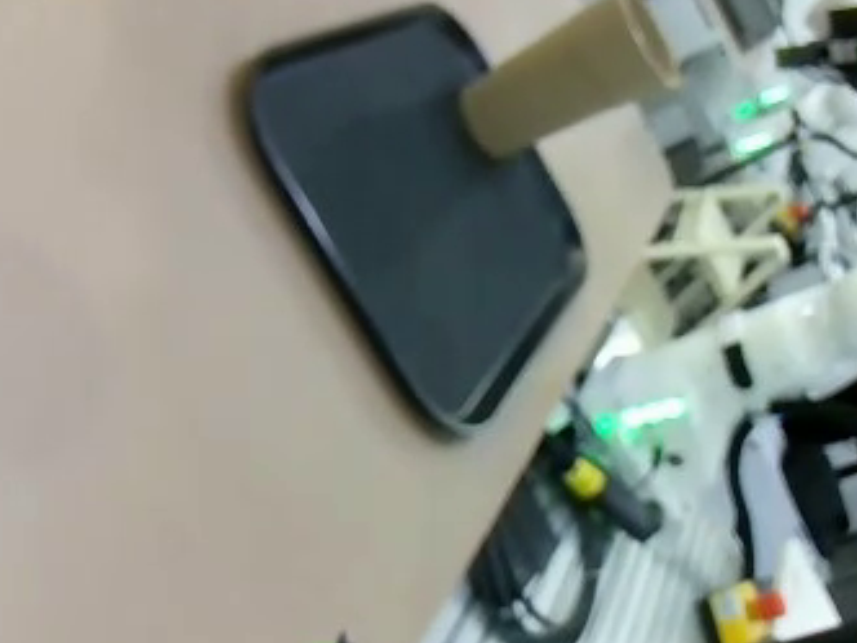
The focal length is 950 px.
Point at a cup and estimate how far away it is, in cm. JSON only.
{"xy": [605, 58], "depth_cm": 67.1}
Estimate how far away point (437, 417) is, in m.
0.541
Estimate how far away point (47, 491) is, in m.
0.322
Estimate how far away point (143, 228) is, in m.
0.412
